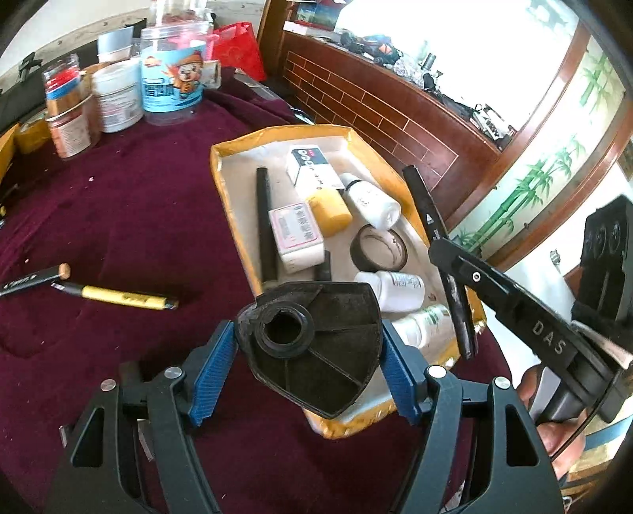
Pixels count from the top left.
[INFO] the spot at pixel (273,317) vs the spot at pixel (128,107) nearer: the spot at pixel (273,317)
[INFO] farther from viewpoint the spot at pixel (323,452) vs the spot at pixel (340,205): the spot at pixel (340,205)
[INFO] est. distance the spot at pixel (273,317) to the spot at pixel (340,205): 0.15 m
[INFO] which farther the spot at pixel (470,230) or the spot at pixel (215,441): the spot at pixel (470,230)
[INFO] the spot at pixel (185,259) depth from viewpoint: 0.20 m
